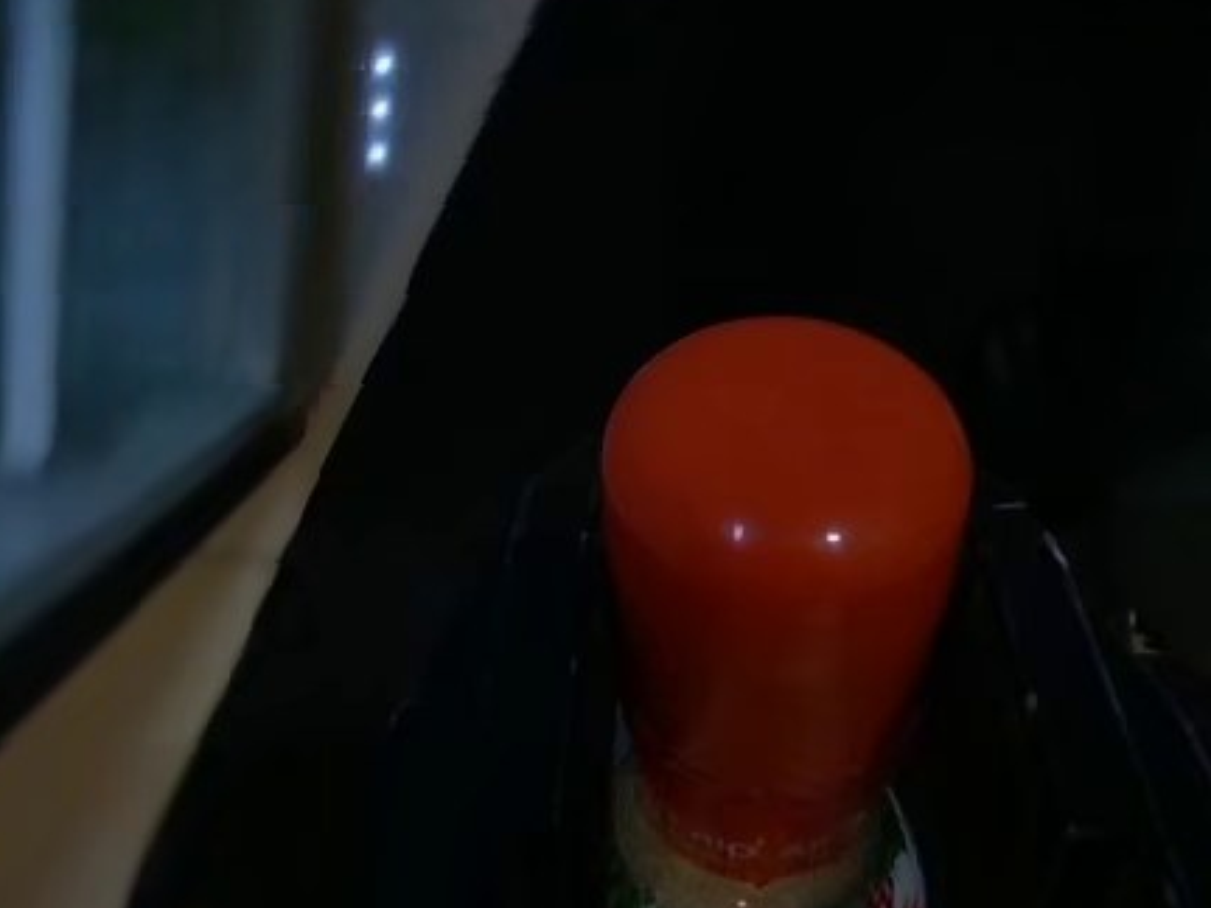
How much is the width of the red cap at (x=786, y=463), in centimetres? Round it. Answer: 2 centimetres.
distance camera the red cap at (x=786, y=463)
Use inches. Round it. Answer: 3 inches.
